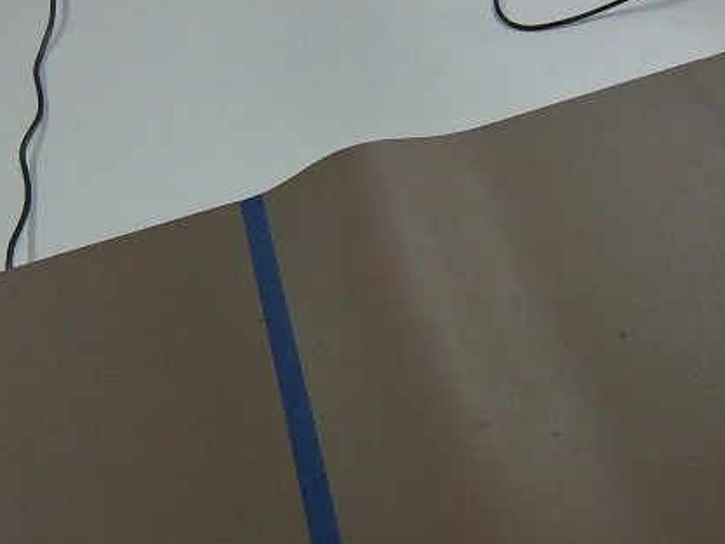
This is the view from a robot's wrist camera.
Of point (306,99) and point (623,265), the one sitting further away is point (306,99).
Of point (447,188) and point (70,35), the one sitting further away is point (70,35).
Of point (303,25) and point (96,400), the one sitting further away is point (303,25).
